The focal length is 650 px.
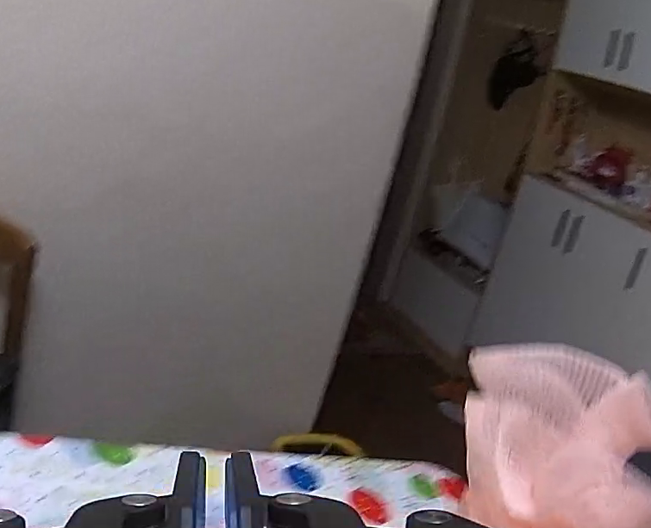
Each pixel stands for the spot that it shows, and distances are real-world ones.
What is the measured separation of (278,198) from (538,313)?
1.47 meters

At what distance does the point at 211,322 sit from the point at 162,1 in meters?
0.64

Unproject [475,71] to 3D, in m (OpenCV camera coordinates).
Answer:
(0.741, -0.920, 2.964)

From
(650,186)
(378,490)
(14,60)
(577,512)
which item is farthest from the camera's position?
(650,186)

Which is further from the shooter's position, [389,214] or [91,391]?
[389,214]

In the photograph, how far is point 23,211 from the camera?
1.04m

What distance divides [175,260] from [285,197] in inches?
9.77

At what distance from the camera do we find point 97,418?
49.25 inches

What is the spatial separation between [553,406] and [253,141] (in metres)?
1.00

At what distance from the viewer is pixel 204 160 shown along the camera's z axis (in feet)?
3.81

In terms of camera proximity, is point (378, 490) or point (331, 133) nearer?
point (378, 490)

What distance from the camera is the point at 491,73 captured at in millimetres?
2977

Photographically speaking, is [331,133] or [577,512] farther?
[331,133]

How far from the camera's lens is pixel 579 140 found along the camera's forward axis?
2553 mm

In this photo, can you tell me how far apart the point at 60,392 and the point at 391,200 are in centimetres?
222.3

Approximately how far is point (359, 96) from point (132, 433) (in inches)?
33.36

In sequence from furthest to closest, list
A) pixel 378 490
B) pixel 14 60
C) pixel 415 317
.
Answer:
pixel 415 317, pixel 14 60, pixel 378 490

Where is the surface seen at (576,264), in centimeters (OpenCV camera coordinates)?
(92.3, -1.2, 224.4)

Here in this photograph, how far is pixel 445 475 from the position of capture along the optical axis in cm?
68.3

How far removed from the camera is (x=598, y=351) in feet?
6.90

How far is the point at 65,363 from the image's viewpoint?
1178 mm

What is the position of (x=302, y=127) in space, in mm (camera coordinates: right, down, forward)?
(-40, -263, 1224)

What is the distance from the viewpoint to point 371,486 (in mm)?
623
